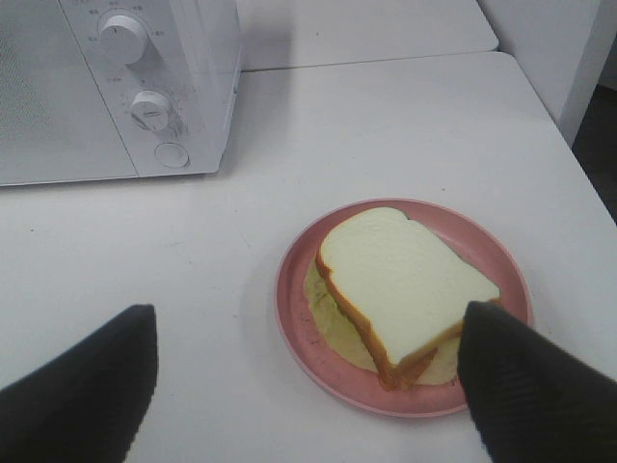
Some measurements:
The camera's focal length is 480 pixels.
- For the surface at 5,419 and the round pink plate at 482,246, which is farther from the camera?
= round pink plate at 482,246
- I want to know how far the thick white-bread sandwich at 405,280 is from the camera. Give it in centimetres. Leave out the unit.
= 38.3
- What's the range from the camera to the surface at 497,381 (centimetres)? Leave out the unit.
= 10.2
